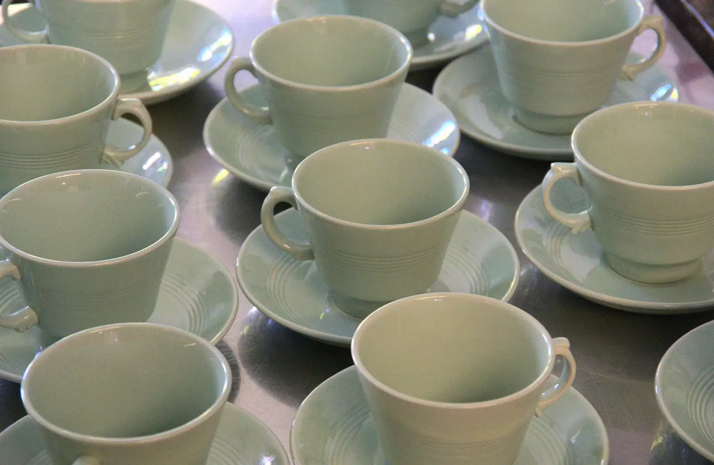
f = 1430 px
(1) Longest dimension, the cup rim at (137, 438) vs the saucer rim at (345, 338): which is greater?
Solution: the saucer rim
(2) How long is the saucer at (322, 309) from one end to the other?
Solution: approx. 14.9 cm
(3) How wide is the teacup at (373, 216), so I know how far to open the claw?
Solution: approx. 8.5 cm
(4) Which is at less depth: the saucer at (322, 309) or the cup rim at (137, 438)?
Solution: the cup rim
